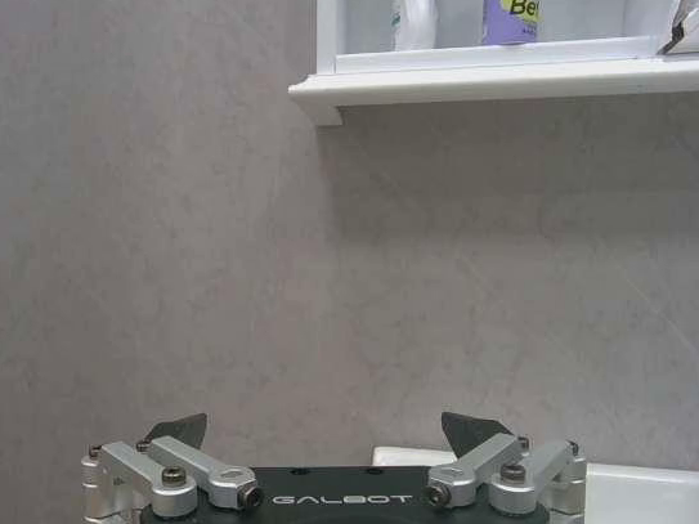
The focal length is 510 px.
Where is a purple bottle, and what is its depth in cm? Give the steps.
Location: (510, 10)
Edges: (484, 18), (537, 18)
Size in the image = 537 - 484 = 53 px
Physical size ~ 4.7 cm
Depth = focal length * physical size / size in the image = 510 * 4.7 / 53 = 45.2 cm
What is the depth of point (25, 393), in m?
0.650
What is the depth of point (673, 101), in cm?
48.6
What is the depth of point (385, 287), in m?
0.567
